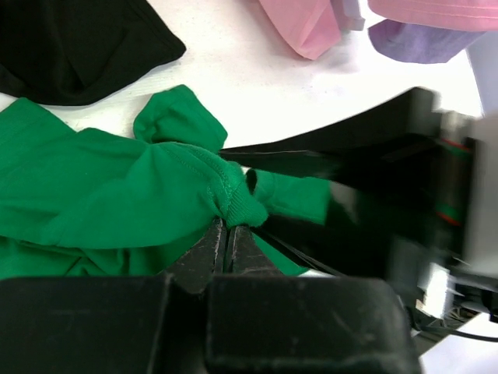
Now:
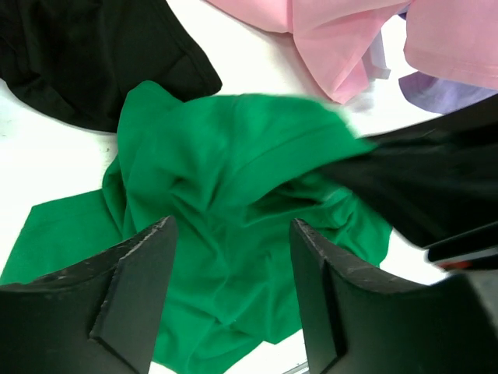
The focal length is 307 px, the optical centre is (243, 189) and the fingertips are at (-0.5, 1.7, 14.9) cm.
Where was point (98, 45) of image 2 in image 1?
[40, 11]
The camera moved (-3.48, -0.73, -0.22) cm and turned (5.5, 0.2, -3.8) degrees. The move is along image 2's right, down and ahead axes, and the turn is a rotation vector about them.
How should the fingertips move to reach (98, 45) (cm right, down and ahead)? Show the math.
Same point in image 1: (40, 11)
Lens distortion: small
Corrected for the turn = (40, 11) rotated by (-5.5, -0.2, 3.8) degrees = (59, 36)
Disparity in x = 59 − 98 = -39 px
Pixels from centre = 59 − 243 = -184 px
Depth = (focal length × move right − pixels from centre × move ahead) ÷ disparity = (307 × (-3.48) − (-184) × (-0.22)) ÷ (-39) = (-1068.36 − 40.48) ÷ (-39) = -1108.84 ÷ (-39) = 28.4 cm
Right of the camera ≈ -13.6 cm
Down from the camera ≈ -13.6 cm
Offset = (right, down, depth) − fingertips = (-13.6, -13.6, 28.4) − (-0.5, 1.7, 14.9) = (-13.1, -15.3, 13.5) cm
Between the fingers? no
